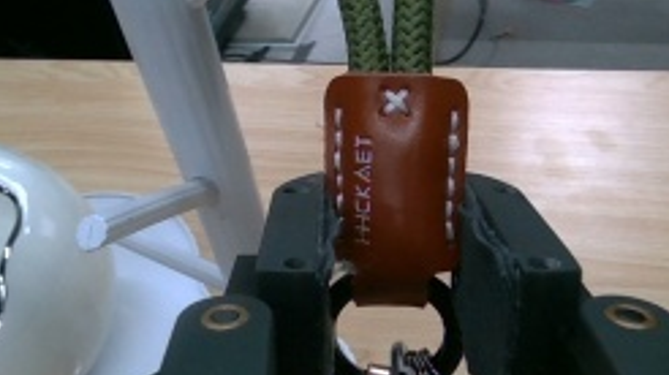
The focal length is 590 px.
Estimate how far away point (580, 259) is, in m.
0.298
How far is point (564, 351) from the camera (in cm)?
7.6
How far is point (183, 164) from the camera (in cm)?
15.8
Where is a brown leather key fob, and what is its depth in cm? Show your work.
Location: (395, 115)
Endpoints: (395, 74), (395, 302)
Apparent size = 302 - 74 = 228 px
Physical size: about 3.7 cm
Depth = focal length * physical size / apparent size = 590 * 3.7 / 228 = 9.6 cm
